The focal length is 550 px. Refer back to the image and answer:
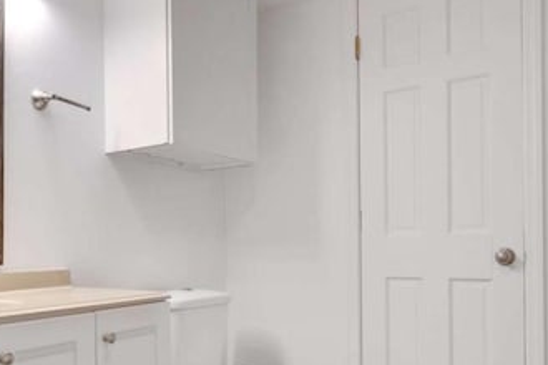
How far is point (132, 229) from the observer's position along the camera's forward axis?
7.09ft

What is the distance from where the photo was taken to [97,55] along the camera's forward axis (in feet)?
6.81

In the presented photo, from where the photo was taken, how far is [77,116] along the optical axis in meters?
1.95

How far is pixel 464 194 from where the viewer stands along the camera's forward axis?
2315 mm

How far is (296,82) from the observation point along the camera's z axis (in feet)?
8.91

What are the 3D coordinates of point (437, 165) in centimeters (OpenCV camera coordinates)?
(64, -6, 237)

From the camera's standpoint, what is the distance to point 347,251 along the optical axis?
8.18 ft

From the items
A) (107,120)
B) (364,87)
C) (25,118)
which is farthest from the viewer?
(364,87)

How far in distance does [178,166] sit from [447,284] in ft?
4.04

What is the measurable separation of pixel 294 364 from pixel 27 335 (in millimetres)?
1658

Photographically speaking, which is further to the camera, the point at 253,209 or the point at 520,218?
the point at 253,209

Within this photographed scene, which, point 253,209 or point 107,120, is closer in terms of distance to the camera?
point 107,120

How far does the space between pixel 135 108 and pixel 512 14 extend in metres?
1.45

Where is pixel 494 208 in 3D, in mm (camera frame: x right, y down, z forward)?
(822, 109, 2256)

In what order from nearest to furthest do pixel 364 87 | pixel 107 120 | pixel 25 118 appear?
pixel 25 118
pixel 107 120
pixel 364 87

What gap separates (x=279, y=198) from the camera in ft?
8.83

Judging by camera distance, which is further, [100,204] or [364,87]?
[364,87]

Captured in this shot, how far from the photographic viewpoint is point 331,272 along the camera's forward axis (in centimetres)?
253

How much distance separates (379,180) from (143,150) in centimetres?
104

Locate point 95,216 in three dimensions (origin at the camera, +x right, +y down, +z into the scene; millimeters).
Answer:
(-669, 125, 1985)

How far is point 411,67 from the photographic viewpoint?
2456 millimetres

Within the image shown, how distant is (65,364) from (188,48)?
1.27 meters

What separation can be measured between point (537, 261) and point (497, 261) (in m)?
0.13
